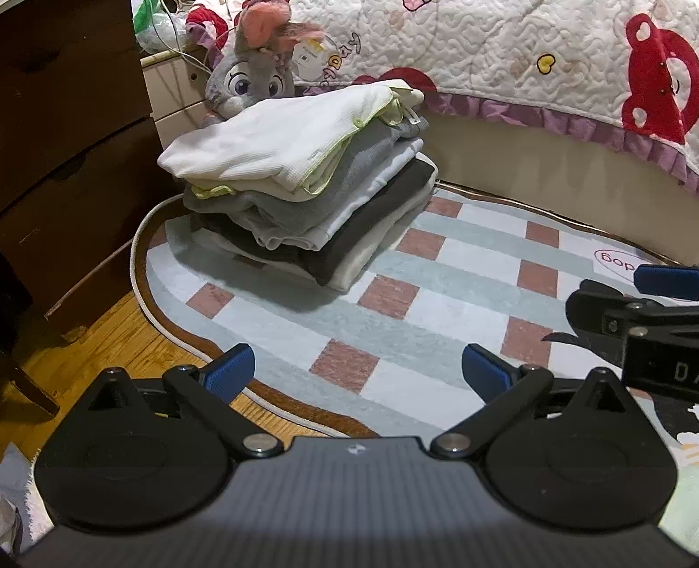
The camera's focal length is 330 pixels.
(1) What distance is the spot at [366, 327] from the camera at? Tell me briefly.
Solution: About 17.3 inches from the camera.
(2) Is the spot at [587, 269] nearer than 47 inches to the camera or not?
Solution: Yes.
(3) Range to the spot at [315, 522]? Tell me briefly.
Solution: I'd estimate 1.7 inches.
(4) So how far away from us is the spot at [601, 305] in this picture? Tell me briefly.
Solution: Somewhere near 5.3 inches.
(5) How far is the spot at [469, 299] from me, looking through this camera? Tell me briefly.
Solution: I'd say 18.5 inches.
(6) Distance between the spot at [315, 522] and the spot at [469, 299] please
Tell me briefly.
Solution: That's roughly 18.3 inches.
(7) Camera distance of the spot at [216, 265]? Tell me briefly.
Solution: Roughly 20.8 inches.
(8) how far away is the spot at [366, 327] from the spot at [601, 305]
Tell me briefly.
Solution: They're about 12.9 inches apart.
